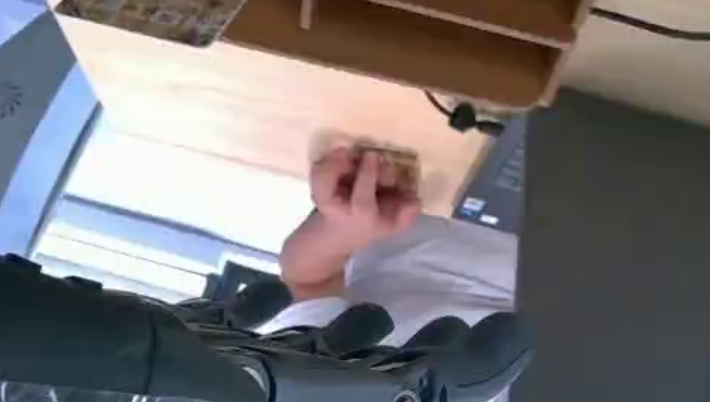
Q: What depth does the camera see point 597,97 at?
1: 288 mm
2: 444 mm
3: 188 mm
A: 2
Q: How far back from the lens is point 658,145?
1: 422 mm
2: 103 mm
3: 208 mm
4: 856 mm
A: 1
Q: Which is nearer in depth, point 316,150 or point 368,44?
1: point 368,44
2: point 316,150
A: 1
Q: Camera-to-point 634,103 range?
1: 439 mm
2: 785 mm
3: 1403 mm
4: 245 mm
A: 1
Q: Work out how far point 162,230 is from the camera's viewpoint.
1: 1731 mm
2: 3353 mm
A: 2
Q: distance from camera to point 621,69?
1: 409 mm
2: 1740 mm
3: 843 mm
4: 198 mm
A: 1
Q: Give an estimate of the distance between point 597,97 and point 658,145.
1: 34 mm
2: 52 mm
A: 2
